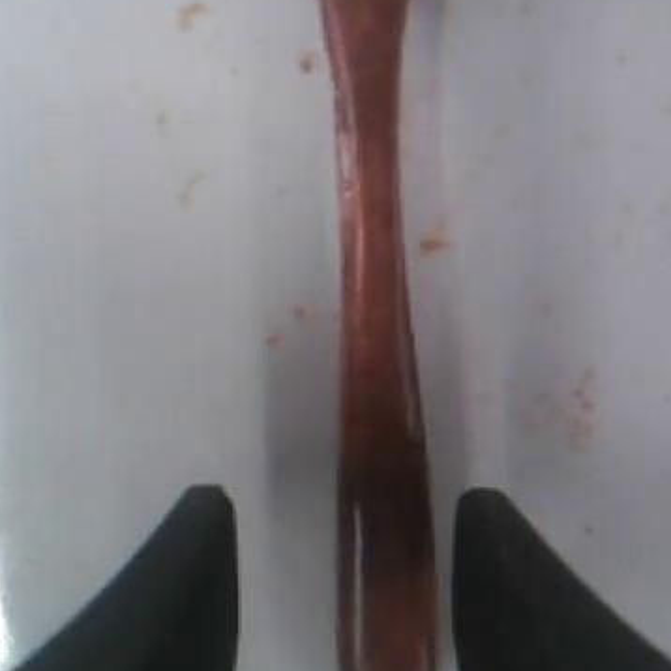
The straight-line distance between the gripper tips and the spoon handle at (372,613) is 0.4 inches.
